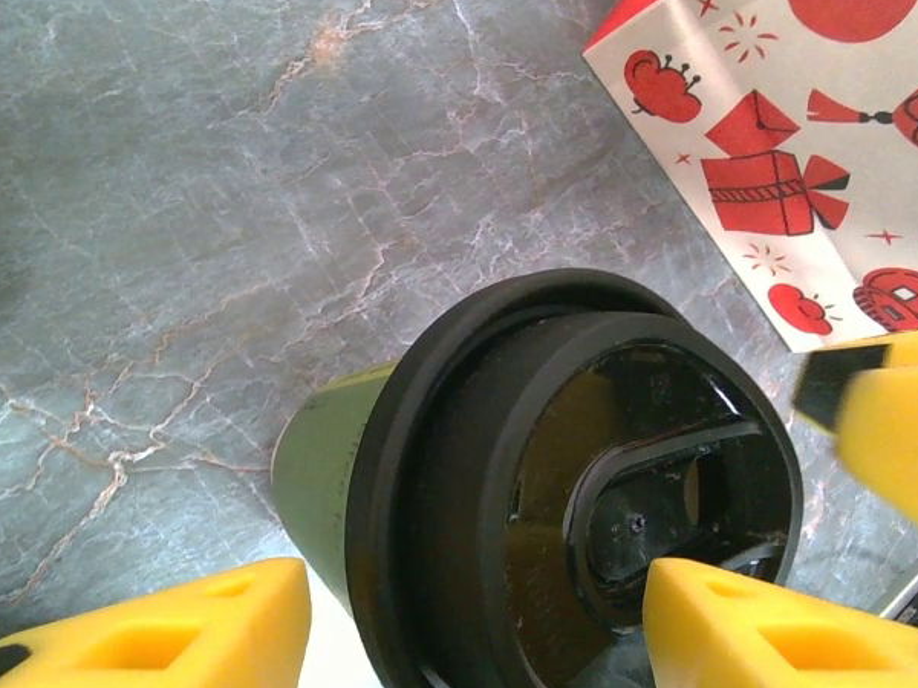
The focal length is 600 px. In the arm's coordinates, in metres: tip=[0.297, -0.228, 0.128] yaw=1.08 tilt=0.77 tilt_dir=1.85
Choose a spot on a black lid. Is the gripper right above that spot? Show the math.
Black lid: at (576, 450)
Where the gripper would land: (476, 586)
Offset right in the image ≈ 0.016 m
Offset up in the image ≈ 0.020 m
Image right, in the arm's axes = (cos(yaw), sin(yaw)) = (cos(1.08), sin(1.08)) = (0.471, 0.882)
Image up, in the arm's axes = (-sin(yaw), cos(yaw)) = (-0.882, 0.471)
Move = offset right × image right + offset up × image up = 0.016 × (0.471, 0.882) + 0.020 × (-0.882, 0.471) = (-0.010, 0.024) m
Goal = tip + move = (0.297, -0.228) + (-0.010, 0.024) = (0.287, -0.204) m
Length of the move = √((-0.010)² + 0.024²) = 0.026 m
Lined up (within 0.02 m)? 0.026 ≥ 0.02, so no
